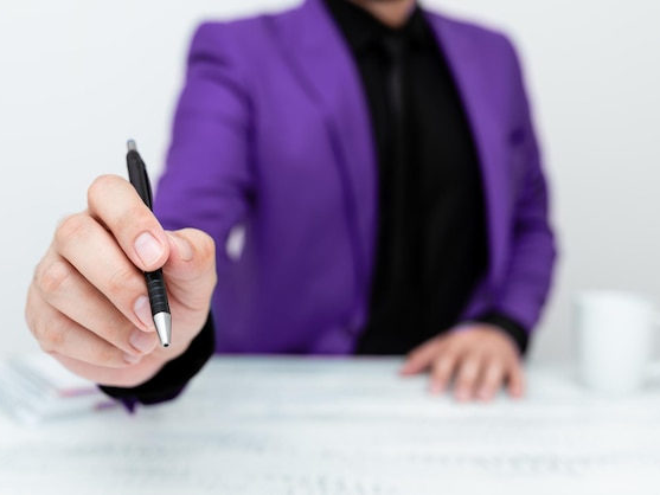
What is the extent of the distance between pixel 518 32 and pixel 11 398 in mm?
1505

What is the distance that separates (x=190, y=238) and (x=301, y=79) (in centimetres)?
66

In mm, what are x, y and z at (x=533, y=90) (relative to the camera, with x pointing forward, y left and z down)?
(1807, -545, -420)

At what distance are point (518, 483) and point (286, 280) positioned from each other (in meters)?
0.62

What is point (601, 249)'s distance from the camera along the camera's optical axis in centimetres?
191

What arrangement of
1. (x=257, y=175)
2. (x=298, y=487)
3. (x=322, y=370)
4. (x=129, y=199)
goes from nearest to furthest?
(x=129, y=199)
(x=298, y=487)
(x=322, y=370)
(x=257, y=175)

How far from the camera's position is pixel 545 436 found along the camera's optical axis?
704mm

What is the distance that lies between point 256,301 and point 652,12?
1344mm

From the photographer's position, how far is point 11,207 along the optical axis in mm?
1470

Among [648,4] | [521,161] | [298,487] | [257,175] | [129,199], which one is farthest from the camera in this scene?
[648,4]

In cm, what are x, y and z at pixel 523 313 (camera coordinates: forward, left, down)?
(112, -32, 11)

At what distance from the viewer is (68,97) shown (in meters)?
1.58

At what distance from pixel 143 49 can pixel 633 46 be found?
1268 millimetres

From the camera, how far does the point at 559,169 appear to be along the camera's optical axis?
189cm

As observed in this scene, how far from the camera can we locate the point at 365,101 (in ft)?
3.71

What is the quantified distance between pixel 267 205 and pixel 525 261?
476 mm

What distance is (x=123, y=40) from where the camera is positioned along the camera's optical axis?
5.25ft

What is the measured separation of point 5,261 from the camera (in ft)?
4.57

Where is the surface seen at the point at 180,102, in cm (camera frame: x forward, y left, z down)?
(100, 22, -22)

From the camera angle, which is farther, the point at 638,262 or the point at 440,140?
the point at 638,262

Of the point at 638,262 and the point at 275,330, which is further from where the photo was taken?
the point at 638,262

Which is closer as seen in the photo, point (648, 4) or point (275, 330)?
point (275, 330)

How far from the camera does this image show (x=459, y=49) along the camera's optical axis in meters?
1.27
